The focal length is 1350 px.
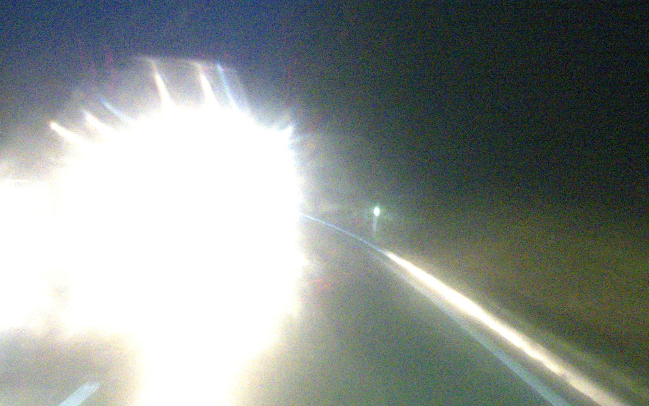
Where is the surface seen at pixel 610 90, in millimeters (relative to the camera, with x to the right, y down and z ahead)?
(6572, -2564, 31062)

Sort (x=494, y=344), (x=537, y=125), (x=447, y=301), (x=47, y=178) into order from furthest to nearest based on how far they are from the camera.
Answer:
1. (x=537, y=125)
2. (x=447, y=301)
3. (x=494, y=344)
4. (x=47, y=178)

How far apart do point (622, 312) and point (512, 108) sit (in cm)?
2996

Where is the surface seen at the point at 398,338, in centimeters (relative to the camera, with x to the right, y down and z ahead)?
(78, 141, 1422)

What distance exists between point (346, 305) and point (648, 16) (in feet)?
47.6

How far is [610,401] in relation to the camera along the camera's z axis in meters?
9.83

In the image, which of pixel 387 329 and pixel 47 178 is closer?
pixel 47 178

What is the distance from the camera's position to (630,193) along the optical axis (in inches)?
1048

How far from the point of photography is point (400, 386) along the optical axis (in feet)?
34.8

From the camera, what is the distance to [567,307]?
1807cm

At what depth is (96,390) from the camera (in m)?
10.2

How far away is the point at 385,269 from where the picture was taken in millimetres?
25736

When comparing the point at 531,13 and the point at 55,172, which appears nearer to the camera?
the point at 55,172

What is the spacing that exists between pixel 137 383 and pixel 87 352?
1.86m

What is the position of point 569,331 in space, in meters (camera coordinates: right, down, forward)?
(2.68, 1.39, 14.75)

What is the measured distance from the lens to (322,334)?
571 inches

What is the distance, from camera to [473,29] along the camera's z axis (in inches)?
1801

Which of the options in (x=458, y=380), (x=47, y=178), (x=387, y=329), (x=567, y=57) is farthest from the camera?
(x=567, y=57)

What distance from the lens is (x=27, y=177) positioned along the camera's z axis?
1195 centimetres

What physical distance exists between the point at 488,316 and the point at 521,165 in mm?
26907

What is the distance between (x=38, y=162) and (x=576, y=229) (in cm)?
1510

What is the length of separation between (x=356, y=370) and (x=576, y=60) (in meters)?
25.5

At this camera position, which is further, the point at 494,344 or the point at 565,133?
the point at 565,133
